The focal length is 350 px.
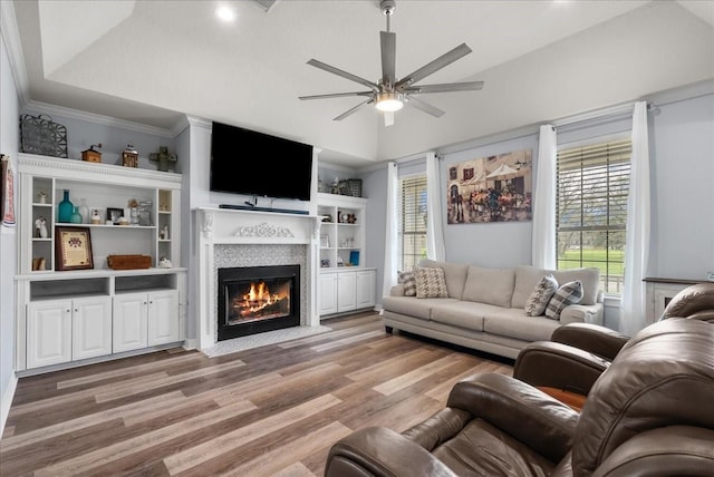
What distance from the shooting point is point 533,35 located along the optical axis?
3680 mm

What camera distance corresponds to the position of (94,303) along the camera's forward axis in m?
3.63

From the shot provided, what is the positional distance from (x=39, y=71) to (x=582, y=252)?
587cm

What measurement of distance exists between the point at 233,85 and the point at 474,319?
391 cm

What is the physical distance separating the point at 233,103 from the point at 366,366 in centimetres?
346

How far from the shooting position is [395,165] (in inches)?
240

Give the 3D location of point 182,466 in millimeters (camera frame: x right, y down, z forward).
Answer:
(-1013, 1324, 2018)

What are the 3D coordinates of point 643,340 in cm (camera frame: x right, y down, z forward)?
(76, 27, 93)

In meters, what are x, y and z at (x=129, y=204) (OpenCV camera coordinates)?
(-2.79, -0.42, 4.28)

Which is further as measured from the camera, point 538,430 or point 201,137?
point 201,137

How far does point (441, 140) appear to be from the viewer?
5223mm

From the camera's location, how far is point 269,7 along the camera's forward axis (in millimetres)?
3105

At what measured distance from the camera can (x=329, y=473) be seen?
1052 millimetres

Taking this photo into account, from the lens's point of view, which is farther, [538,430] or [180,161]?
[180,161]

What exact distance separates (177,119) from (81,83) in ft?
3.26

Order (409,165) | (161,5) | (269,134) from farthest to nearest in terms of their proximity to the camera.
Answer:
(409,165) → (269,134) → (161,5)

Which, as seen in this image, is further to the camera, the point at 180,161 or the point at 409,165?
the point at 409,165

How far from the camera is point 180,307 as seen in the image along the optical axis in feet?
13.9

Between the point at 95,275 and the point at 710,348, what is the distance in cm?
452

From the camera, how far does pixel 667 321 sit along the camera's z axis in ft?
3.32

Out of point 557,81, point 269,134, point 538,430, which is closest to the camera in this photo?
point 538,430

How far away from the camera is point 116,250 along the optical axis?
4.23 meters

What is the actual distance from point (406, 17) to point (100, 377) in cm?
450
